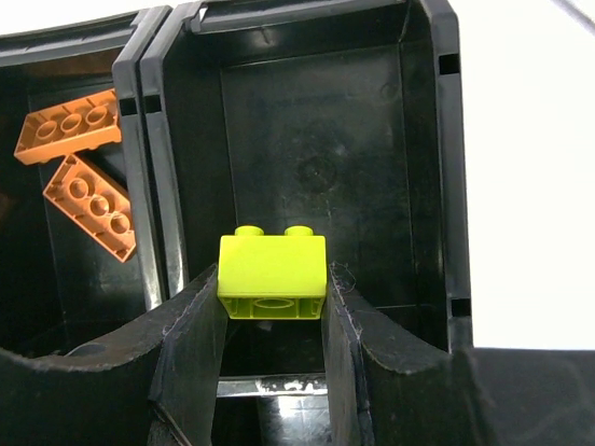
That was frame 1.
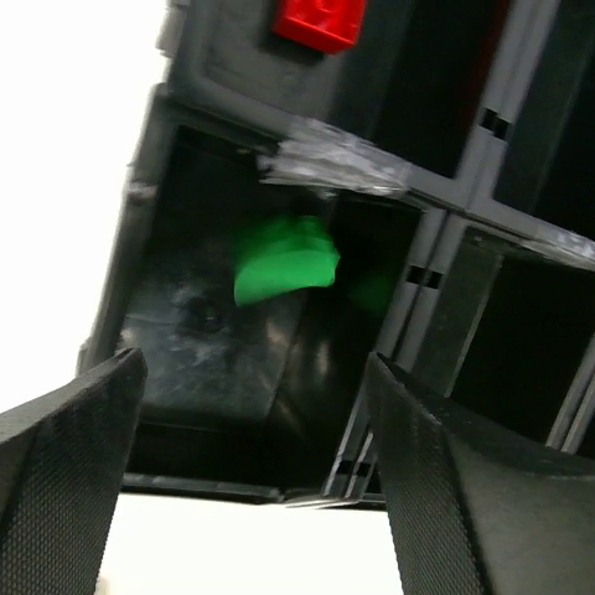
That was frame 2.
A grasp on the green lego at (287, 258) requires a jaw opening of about 4.6cm.
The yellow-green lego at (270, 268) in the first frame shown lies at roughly 13.3cm from the camera.
